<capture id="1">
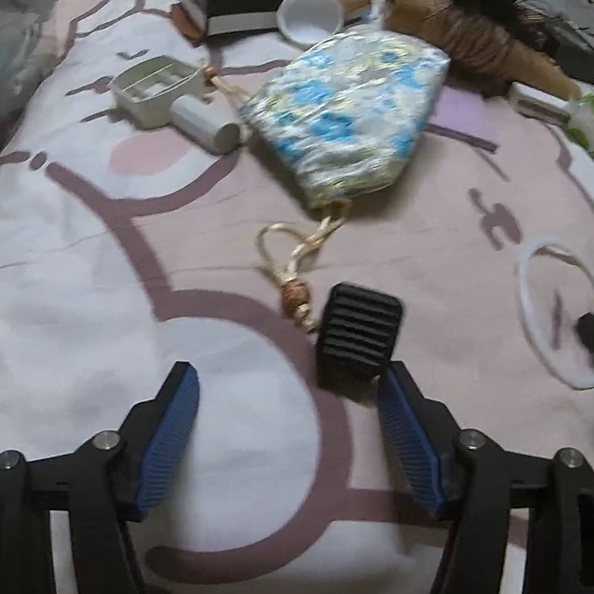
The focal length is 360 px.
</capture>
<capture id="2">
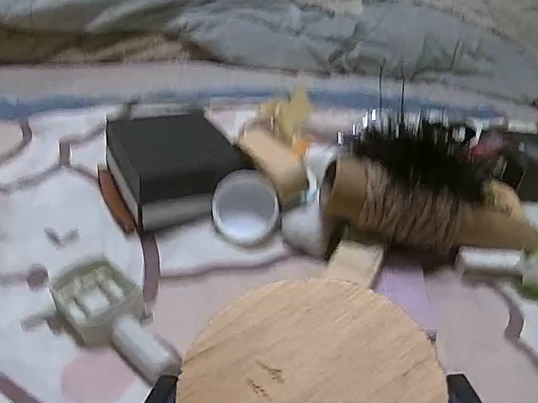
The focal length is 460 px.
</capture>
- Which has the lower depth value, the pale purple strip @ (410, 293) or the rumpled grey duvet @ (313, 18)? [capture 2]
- the pale purple strip
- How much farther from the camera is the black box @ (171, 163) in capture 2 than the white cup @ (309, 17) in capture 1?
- 103 mm
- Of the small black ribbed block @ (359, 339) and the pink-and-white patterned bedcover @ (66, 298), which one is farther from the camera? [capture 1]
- the pink-and-white patterned bedcover
